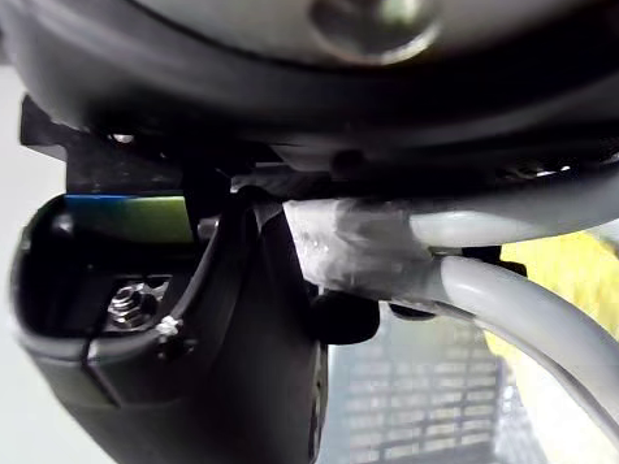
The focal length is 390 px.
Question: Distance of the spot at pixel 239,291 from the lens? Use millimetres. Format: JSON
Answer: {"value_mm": 61}

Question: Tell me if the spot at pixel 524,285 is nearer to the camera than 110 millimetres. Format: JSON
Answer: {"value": true}

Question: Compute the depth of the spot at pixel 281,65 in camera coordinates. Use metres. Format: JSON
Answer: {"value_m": 0.047}

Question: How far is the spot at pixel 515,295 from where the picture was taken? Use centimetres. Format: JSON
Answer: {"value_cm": 6.5}

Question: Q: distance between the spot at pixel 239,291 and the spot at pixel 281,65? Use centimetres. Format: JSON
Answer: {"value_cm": 3.3}

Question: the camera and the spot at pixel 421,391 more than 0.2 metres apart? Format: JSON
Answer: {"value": true}

